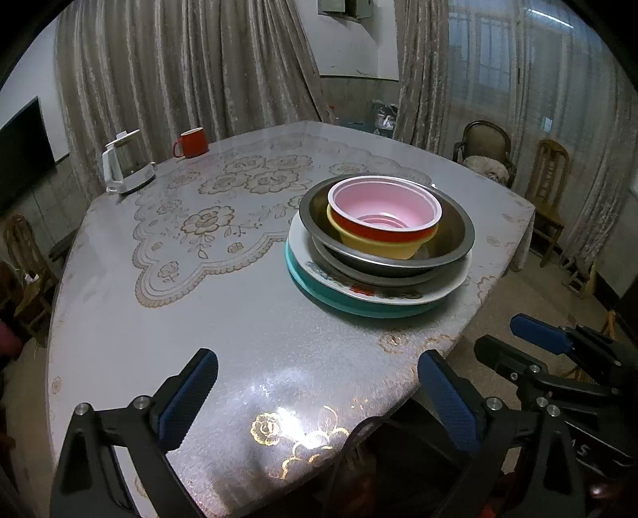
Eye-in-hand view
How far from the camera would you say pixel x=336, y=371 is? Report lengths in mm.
185 mm
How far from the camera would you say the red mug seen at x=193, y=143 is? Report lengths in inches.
24.3 in
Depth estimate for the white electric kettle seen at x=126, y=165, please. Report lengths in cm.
46.6 cm
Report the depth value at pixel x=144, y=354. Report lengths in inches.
7.6 in
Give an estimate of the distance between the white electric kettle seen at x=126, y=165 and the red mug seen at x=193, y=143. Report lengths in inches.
9.3 in
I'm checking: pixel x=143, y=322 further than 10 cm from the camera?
yes
